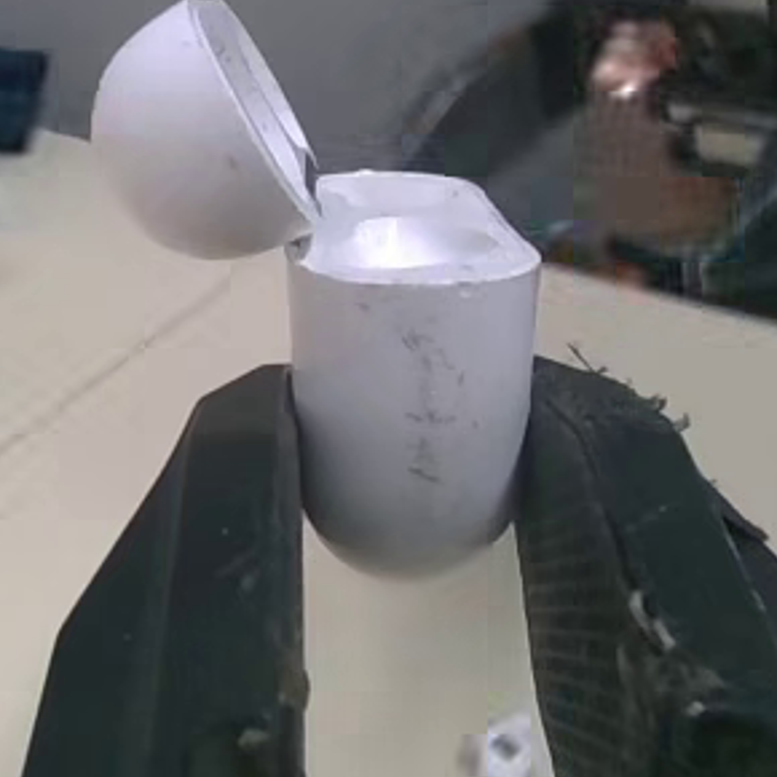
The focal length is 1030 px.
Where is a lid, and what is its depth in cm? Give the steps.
Position in the image: (199, 143)
Opposite edges: (143, 30), (254, 253)
Apparent span = √((254 − 143)² + (253 − 30)²) = 249 px
True span ≈ 2.0 cm
Depth = focal length × true span / apparent span = 1030 × 2.0 / 249 = 8.3 cm
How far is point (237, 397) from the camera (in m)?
0.09
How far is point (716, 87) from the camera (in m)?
0.23
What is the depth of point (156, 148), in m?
0.08
